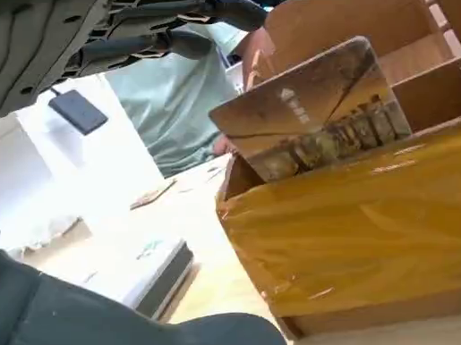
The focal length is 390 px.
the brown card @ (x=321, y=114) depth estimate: 0.12 m.
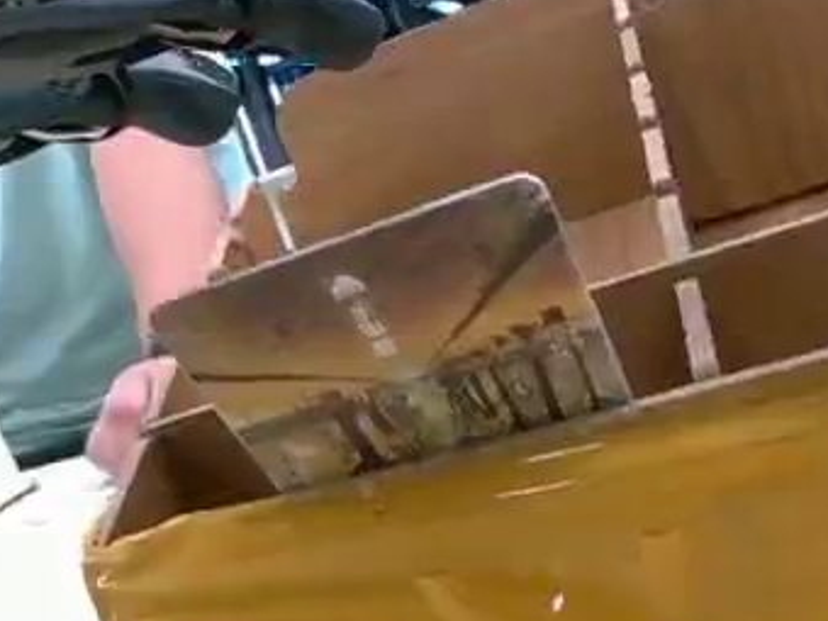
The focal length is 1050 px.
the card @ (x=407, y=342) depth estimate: 0.13 m.
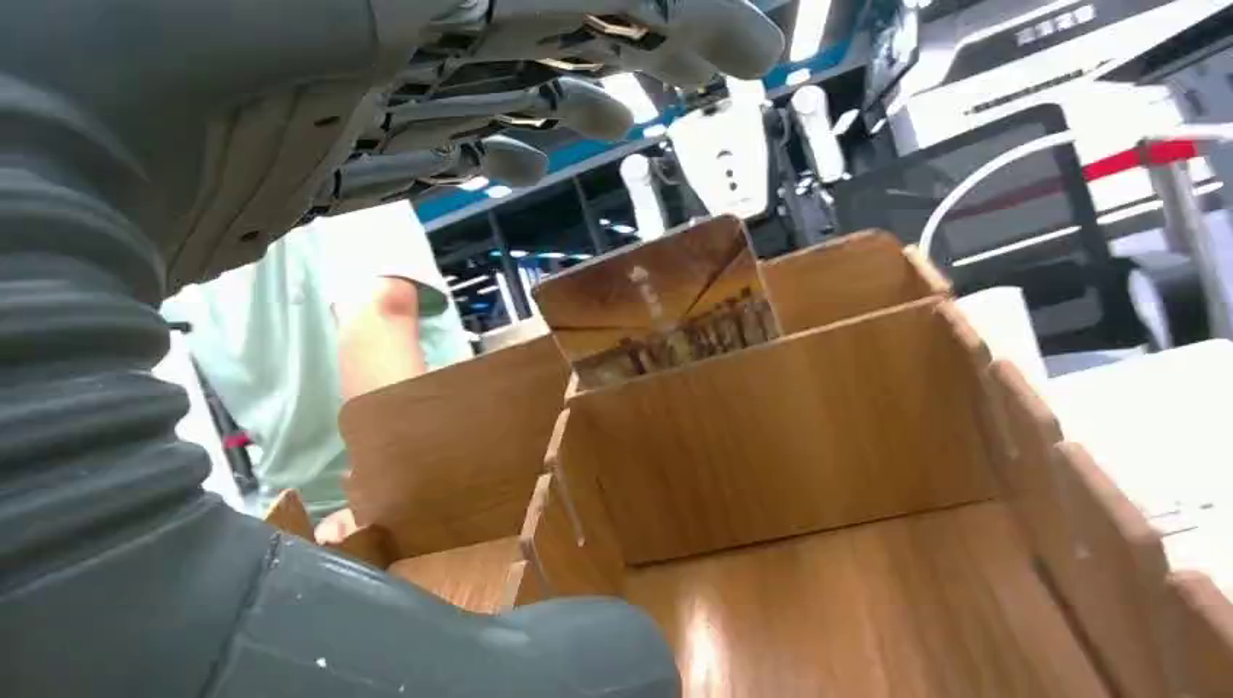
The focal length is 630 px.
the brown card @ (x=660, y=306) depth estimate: 0.15 m.
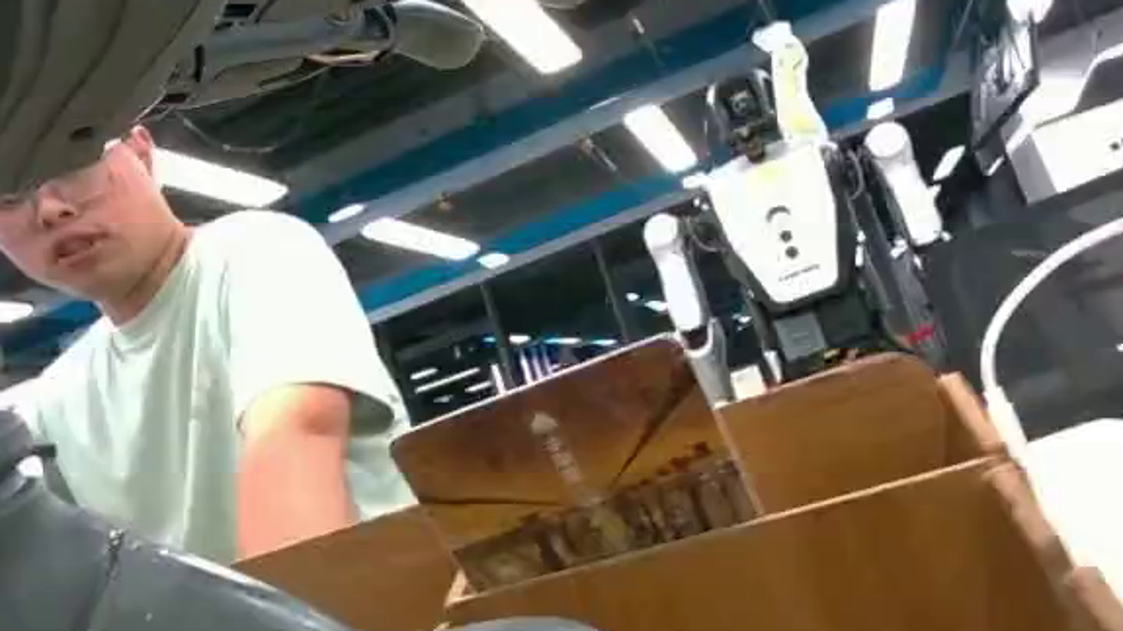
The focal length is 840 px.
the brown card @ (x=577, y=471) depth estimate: 0.14 m.
